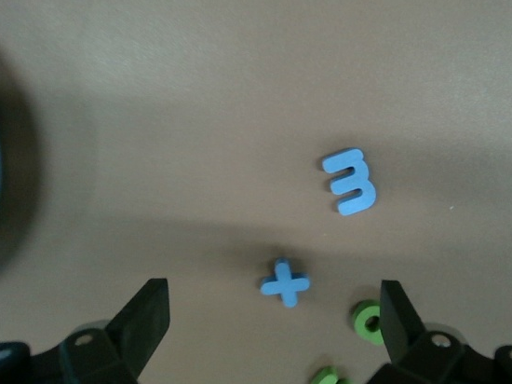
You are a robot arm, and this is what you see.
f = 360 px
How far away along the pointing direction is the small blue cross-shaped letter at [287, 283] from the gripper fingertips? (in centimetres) 5.5 centimetres
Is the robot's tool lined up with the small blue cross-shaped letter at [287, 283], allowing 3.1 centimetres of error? yes
